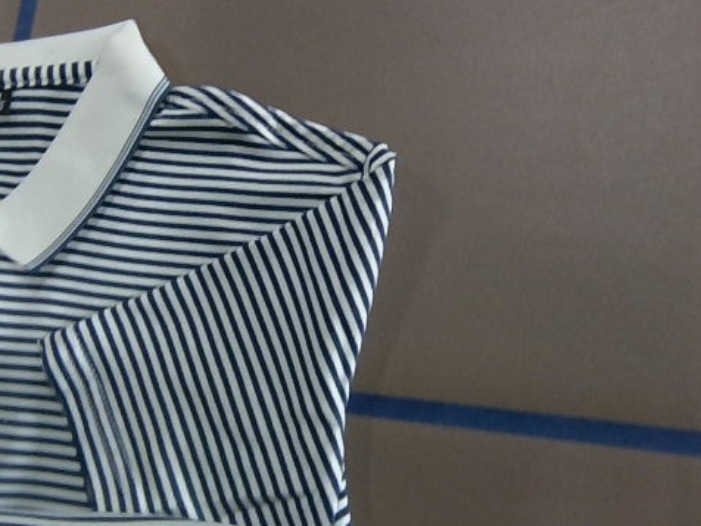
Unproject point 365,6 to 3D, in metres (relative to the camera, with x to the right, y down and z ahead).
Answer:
(0.007, -0.125, 0.331)

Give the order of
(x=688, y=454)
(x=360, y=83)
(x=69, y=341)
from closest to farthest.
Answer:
(x=688, y=454) → (x=69, y=341) → (x=360, y=83)

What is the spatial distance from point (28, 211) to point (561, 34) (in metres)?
0.265

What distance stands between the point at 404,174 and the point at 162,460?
0.538 feet

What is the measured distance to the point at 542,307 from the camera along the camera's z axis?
11.54 inches

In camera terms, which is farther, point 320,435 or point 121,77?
point 121,77

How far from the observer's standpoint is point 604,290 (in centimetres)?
29.1

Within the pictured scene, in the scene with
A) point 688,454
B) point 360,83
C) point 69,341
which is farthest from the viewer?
point 360,83

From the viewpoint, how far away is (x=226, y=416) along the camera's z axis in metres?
0.286

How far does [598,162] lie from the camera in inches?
11.92

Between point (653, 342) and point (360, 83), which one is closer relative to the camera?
point (653, 342)

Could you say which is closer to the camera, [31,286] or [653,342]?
[653,342]

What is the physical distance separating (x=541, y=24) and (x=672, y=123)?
2.89 inches

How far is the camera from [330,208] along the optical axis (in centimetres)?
30.1

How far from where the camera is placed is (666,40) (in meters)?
0.310

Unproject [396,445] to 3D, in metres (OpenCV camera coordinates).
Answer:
(0.019, 0.077, 0.288)

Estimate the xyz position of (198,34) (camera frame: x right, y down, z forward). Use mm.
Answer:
(-77, -115, 341)

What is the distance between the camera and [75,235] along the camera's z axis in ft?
1.052

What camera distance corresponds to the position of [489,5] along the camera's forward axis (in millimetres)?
324

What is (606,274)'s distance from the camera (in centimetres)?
29.3

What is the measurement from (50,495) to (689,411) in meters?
0.273

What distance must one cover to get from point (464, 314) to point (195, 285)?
12.0 cm

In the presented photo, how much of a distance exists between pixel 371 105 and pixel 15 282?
189 mm
